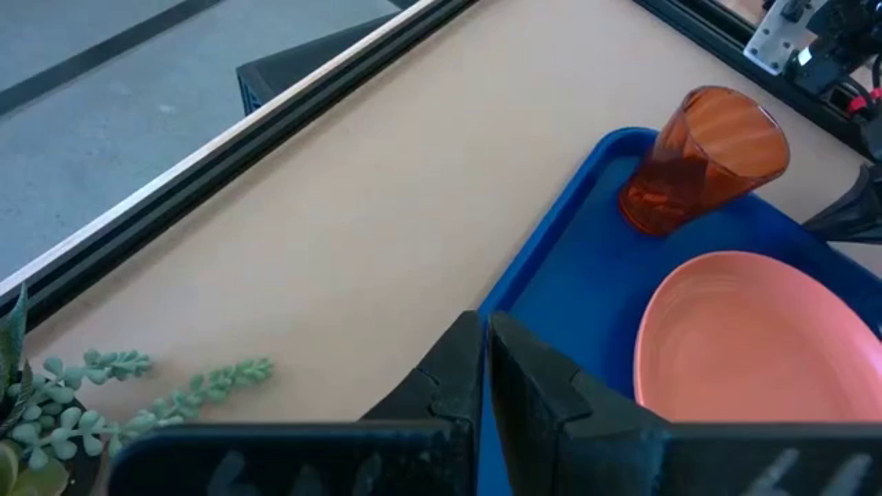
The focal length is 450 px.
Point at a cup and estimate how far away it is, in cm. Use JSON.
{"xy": [718, 153], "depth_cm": 40.8}
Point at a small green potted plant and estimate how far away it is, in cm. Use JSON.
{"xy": [57, 434], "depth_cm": 26.2}
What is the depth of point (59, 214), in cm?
133.4
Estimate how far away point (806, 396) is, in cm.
42.2
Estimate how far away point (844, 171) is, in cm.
61.2
